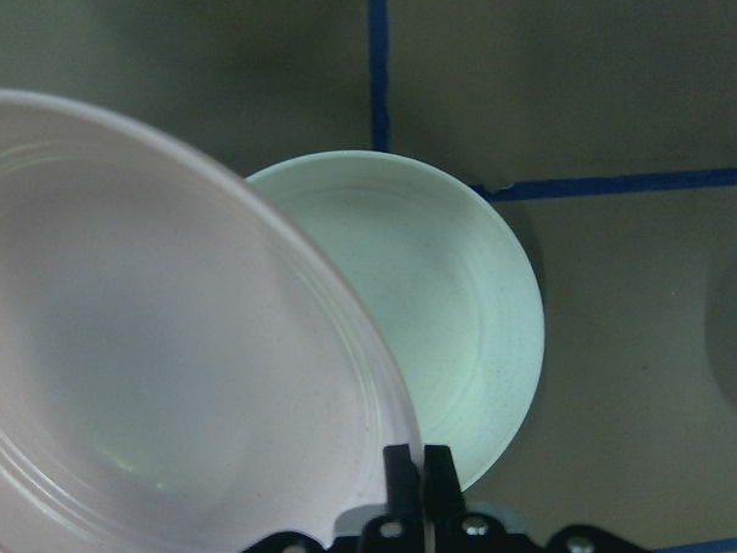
**Question:** Find the depth of the spot at pixel (687, 471). I need it in cm.
**Answer:** 33.6

**Question:** Does the spot at pixel (104, 55) appear deeper in the image than the spot at pixel (309, 266)? True or false?
**Answer:** True

**Question:** In this picture, how far from the camera is the spot at pixel (69, 315)? I need it in cm.
**Answer:** 18.8

**Question:** I need to know which of the spot at pixel (107, 66) and the spot at pixel (576, 258) is farther from the camera.
**Answer:** spot at pixel (576, 258)

